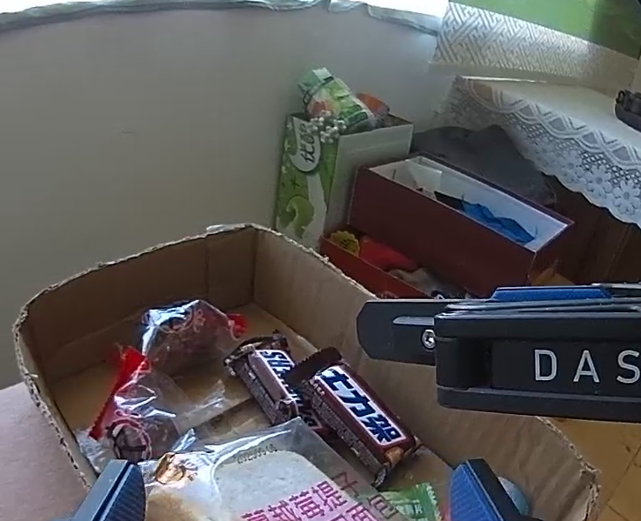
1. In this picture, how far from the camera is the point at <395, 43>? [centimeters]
Around 93.2 centimeters.
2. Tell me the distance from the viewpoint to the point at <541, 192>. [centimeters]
96.5 centimeters, roughly.
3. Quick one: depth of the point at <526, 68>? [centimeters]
Approximately 122.2 centimeters.
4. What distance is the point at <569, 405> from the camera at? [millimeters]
Around 88 millimeters.
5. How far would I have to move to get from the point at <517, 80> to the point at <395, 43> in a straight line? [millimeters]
Around 443 millimeters.
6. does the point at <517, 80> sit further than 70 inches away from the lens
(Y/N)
N.
